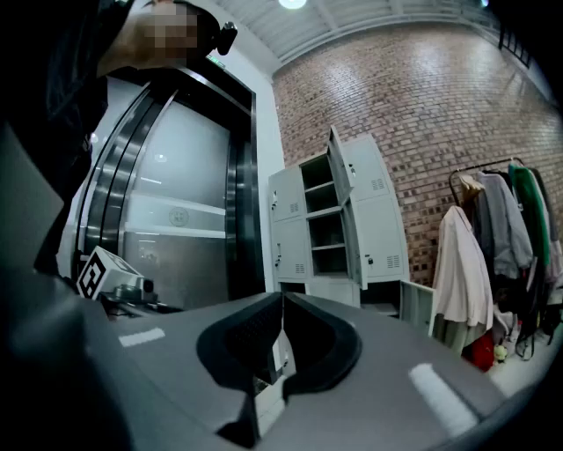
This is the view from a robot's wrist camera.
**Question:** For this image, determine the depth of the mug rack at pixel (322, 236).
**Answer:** Not in view.

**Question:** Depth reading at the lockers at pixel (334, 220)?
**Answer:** 1061 mm.

